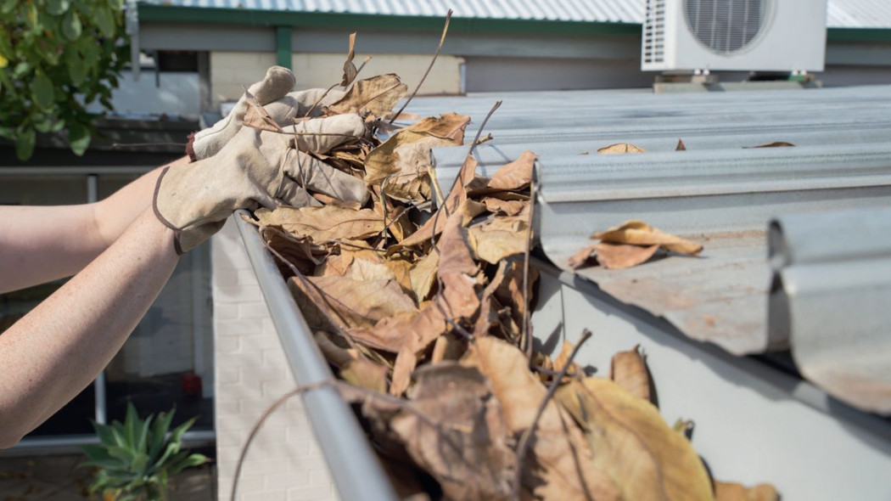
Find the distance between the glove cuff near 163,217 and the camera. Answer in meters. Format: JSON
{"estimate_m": 1.183}
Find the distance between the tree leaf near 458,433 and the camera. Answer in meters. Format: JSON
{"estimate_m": 0.731}
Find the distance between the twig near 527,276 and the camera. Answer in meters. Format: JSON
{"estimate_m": 0.885}
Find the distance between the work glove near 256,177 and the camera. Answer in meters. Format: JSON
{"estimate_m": 1.151}
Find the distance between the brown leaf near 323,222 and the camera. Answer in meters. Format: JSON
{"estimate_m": 1.085}
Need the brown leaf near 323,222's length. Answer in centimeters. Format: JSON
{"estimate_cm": 11.9}
